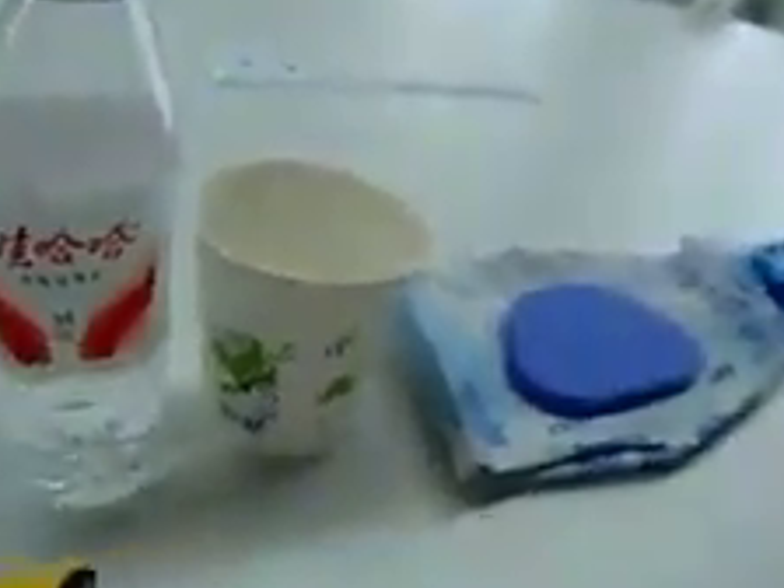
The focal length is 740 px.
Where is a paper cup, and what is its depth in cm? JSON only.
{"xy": [309, 250], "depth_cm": 24.4}
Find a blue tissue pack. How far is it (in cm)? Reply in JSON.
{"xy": [558, 365], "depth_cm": 30.3}
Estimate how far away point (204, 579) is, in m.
0.187
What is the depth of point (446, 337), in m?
0.291
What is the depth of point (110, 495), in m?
0.192
